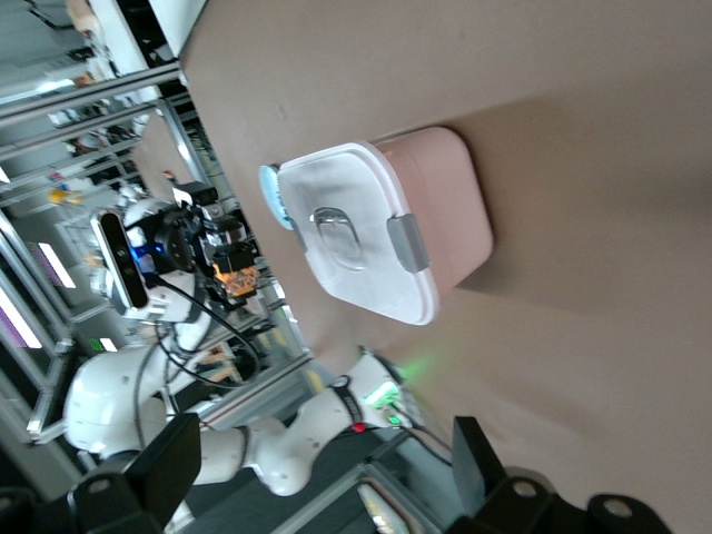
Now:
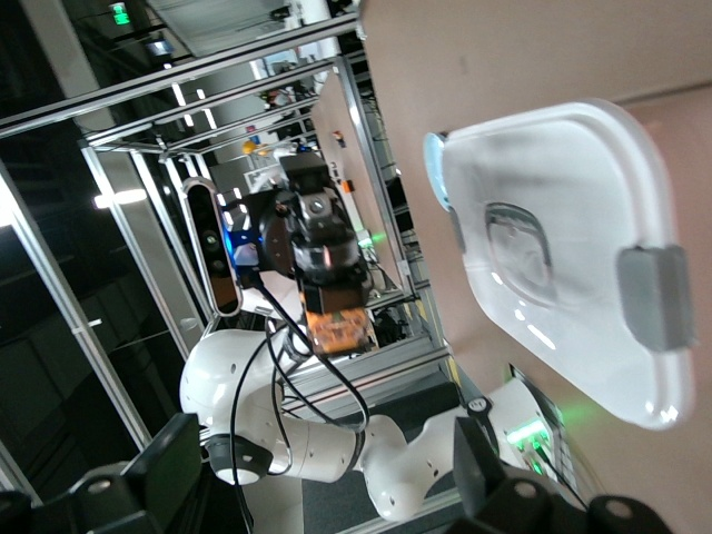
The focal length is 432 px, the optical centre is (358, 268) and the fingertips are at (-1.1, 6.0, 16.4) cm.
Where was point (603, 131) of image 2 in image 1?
[363, 157]
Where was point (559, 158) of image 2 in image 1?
[346, 173]
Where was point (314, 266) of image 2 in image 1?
[222, 243]
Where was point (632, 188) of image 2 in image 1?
[382, 186]
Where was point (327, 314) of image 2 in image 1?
[234, 272]
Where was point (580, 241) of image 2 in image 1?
[368, 221]
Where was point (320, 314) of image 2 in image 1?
[230, 272]
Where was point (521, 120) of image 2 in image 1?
[323, 154]
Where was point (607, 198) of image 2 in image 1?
[374, 192]
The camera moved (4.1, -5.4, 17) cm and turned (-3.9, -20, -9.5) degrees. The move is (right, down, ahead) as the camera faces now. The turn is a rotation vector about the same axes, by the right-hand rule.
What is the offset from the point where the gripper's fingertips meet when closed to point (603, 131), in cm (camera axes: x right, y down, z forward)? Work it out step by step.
Match in image 1: (363, 157)
Lens distortion: small
Corrected for the turn = (363, 157) rotated by (3.9, 20, 9.5) degrees = (546, 131)
Disparity in x = 546 - 603 = -57 px
Pixels from centre = 546 - 358 = 188 px
Depth = (focal length * move right - pixels from centre * move ahead) / disparity = (432 * 4.1 - 188 * 17) / (-57) = (1771.2 - 3196) / (-57) = -1424.8 / (-57) = 25.0 cm
Right of the camera ≈ 14.3 cm
Down from the camera ≈ -8.1 cm
Offset = (right, down, depth) - fingertips = (14.3, -8.1, 25.0) - (-1.1, 6.0, 16.4) = (15.4, -14.1, 8.6) cm
Would the fingertips close on that exact spot? no
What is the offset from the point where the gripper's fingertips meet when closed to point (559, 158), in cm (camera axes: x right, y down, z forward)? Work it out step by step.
Match in image 1: (346, 173)
Lens distortion: small
Corrected for the turn = (346, 173) rotated by (3.9, 20, 9.5) degrees = (523, 147)
Disparity in x = 523 - 559 = -36 px
Pixels from centre = 523 - 358 = 165 px
Depth = (focal length * move right - pixels from centre * move ahead) / disparity = (432 * 4.1 - 165 * 17) / (-36) = (1771.2 - 2805) / (-36) = -1033.8 / (-36) = 28.7 cm
Right of the camera ≈ 13.4 cm
Down from the camera ≈ -7.4 cm
Offset = (right, down, depth) - fingertips = (13.4, -7.4, 28.7) - (-1.1, 6.0, 16.4) = (14.5, -13.4, 12.3) cm
Would the fingertips close on that exact spot? no
